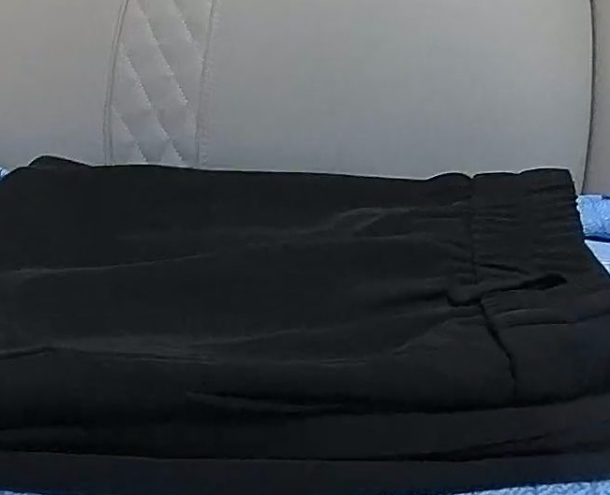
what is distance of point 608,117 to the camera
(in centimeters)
50.1 centimeters
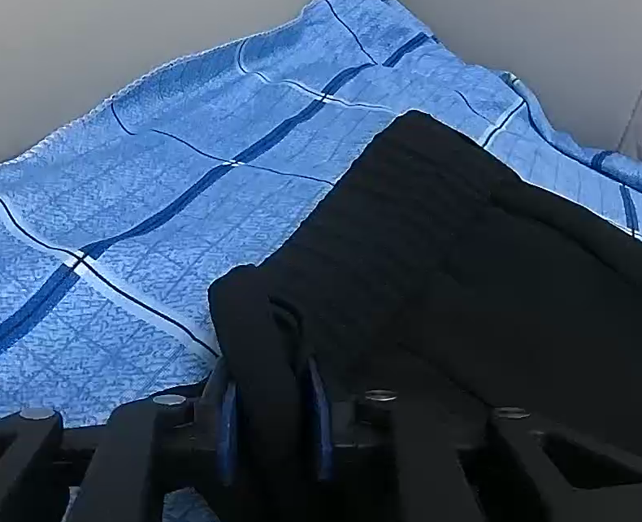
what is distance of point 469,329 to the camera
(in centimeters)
17.2 centimeters
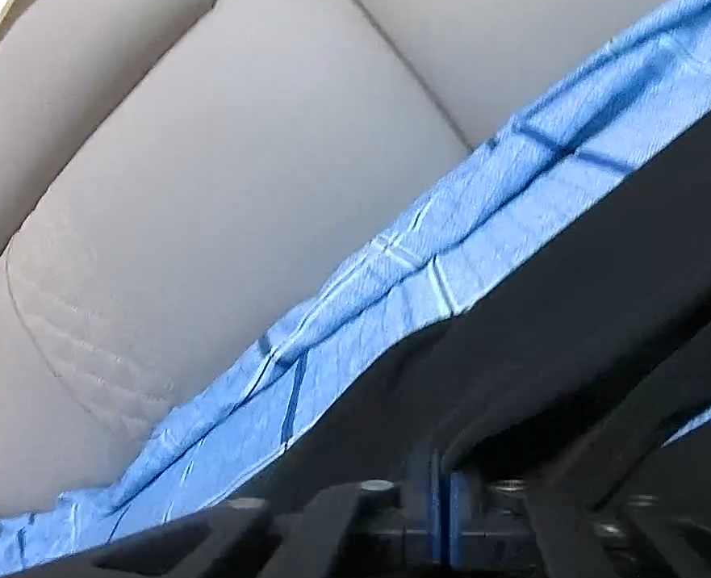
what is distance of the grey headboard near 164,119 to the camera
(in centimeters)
42.8 centimeters
